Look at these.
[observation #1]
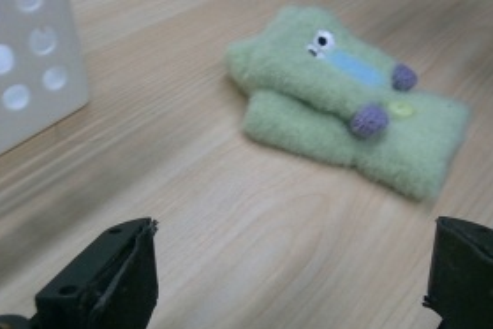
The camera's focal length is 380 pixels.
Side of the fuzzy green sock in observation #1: right.
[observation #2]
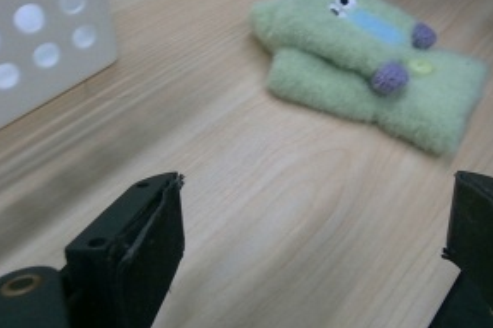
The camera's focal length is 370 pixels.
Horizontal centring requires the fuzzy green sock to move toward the left.
